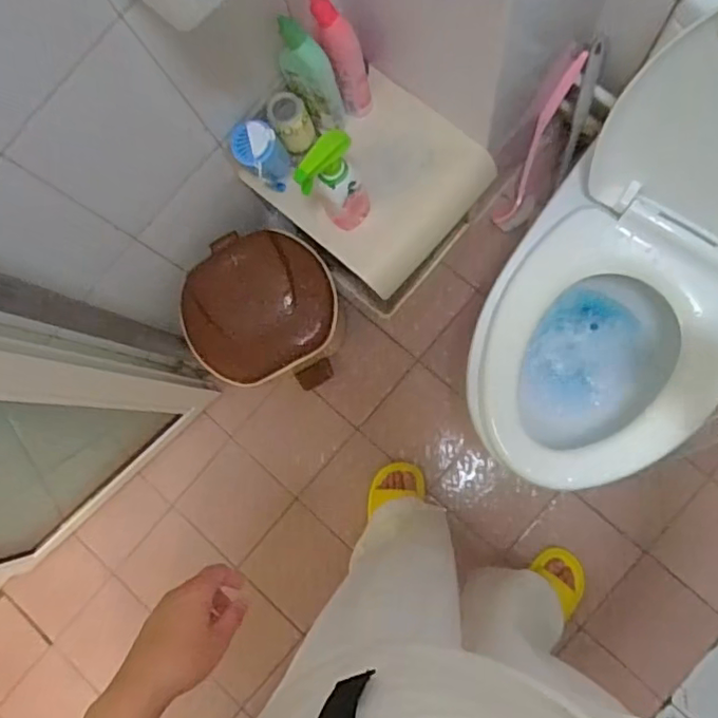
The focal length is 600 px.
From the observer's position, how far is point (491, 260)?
1.29m

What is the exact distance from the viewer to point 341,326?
1.30m

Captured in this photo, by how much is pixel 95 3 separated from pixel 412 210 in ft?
1.72

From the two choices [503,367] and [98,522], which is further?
[98,522]

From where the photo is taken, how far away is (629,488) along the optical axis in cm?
119.9

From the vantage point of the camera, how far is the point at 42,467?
53.89 inches

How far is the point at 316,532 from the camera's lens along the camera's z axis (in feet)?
4.19

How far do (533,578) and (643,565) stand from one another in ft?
1.11

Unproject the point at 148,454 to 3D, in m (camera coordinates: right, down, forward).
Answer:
(-0.456, 0.207, 1.306)

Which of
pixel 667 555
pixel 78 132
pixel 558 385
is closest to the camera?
pixel 78 132

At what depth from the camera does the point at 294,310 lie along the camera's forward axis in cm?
103.9

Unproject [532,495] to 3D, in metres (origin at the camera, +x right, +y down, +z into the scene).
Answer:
(0.357, 0.281, 1.238)

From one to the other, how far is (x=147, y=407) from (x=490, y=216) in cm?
82.9

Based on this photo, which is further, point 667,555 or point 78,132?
point 667,555

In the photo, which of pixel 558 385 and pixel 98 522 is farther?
pixel 98 522

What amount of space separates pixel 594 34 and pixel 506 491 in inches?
33.75

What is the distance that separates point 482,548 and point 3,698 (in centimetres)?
107.4

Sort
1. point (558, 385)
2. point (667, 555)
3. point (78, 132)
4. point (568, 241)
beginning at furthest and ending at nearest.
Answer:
point (667, 555) → point (558, 385) → point (568, 241) → point (78, 132)

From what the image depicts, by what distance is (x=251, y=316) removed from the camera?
103.1 centimetres

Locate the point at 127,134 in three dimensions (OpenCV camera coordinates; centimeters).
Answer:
(-31.4, -30.4, 81.6)

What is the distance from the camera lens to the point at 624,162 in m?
0.86

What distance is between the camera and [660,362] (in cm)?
108.6

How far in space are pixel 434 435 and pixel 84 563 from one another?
0.81m
